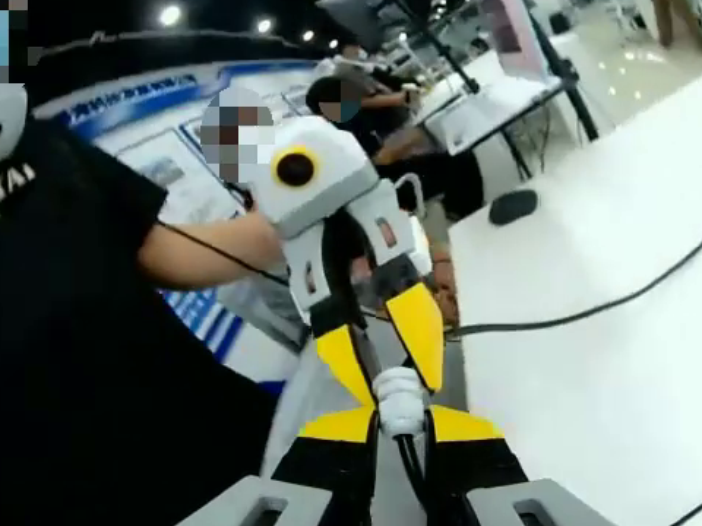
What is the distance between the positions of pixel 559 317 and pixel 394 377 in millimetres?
314

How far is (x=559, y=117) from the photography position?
4.666ft

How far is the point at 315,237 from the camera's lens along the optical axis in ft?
0.663

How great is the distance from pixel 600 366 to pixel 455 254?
35.4cm

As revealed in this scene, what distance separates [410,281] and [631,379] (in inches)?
10.82

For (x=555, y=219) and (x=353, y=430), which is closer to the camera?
(x=353, y=430)

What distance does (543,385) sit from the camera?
271 millimetres

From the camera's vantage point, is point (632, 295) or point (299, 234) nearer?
point (299, 234)

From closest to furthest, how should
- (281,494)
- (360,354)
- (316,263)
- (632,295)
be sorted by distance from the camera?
1. (281,494)
2. (360,354)
3. (316,263)
4. (632,295)

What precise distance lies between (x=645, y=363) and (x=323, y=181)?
1.156ft

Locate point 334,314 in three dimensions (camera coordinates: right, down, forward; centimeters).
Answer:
(-0.9, 2.8, 16.5)

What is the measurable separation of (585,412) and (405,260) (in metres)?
0.256

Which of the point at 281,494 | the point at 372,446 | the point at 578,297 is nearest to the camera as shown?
the point at 281,494

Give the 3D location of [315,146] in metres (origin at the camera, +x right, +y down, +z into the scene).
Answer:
(-0.022, -0.066, 0.169)

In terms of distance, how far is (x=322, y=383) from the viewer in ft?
1.107

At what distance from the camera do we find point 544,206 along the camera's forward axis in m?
0.491

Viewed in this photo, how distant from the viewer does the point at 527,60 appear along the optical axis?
0.480 meters

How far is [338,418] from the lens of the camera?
96mm

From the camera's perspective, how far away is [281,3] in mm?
2807

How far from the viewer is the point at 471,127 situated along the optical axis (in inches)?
25.13

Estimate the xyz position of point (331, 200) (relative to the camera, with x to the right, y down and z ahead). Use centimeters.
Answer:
(-1.3, -4.0, 19.6)

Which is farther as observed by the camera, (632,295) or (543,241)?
(543,241)

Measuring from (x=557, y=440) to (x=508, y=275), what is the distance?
27.4cm
